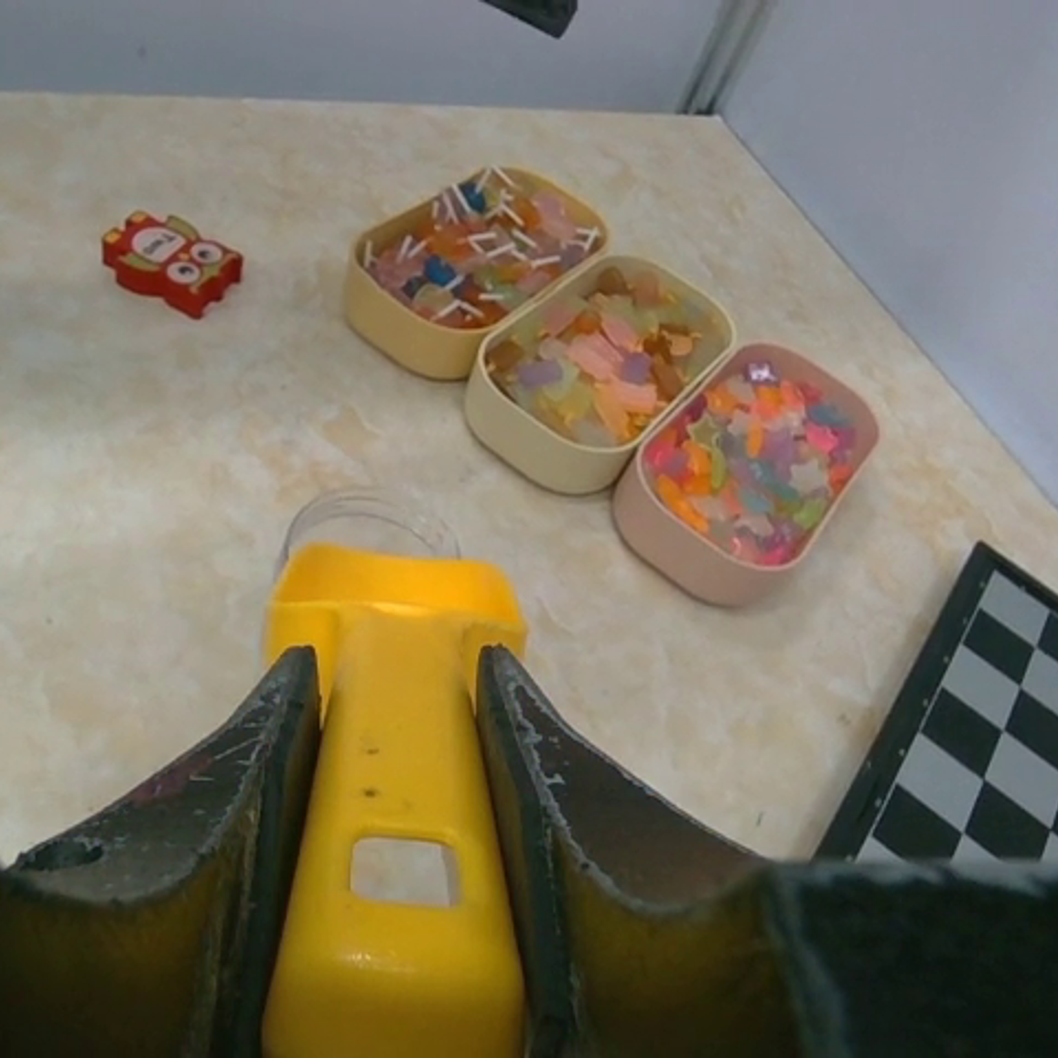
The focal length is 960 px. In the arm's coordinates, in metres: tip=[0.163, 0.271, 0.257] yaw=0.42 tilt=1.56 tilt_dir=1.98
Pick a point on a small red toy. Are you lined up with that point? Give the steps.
Small red toy: pixel (173, 265)
Going straight down, the gripper lands at: (405, 667)
Offset right in the image ≈ -0.084 m
Offset up in the image ≈ 0.380 m
Image right, in the arm's axes = (cos(yaw), sin(yaw)) = (cos(0.42), sin(0.42)) = (0.913, 0.408)
Image up, in the arm's axes = (-sin(yaw), cos(yaw)) = (-0.408, 0.913)
Move = offset right * image right + offset up * image up = -0.084 * (0.913, 0.408) + 0.380 * (-0.408, 0.913) = (-0.232, 0.313) m
New position = tip + move = (0.163, 0.271) + (-0.232, 0.313) = (-0.069, 0.584) m
Distance to move = sqrt((-0.232)^2 + 0.313^2) = 0.390 m
Lined up (within 0.02 m)? 0.390 >= 0.02, so no
